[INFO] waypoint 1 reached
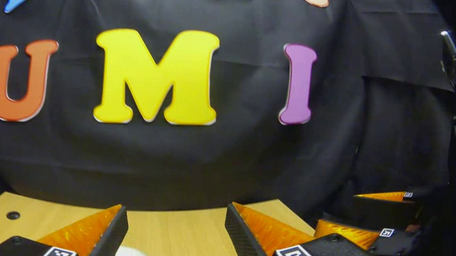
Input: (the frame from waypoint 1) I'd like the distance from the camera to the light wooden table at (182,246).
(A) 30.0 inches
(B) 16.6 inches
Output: (B)
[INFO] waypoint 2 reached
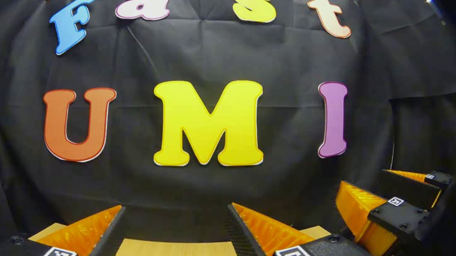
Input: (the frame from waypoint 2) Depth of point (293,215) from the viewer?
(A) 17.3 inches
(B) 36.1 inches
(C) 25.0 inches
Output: (C)
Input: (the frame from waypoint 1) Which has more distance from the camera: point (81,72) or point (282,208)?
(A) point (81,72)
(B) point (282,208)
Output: (B)
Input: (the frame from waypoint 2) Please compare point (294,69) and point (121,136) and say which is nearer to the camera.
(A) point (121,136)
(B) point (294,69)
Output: (A)
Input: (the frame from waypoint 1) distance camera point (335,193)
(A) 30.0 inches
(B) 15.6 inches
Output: (A)
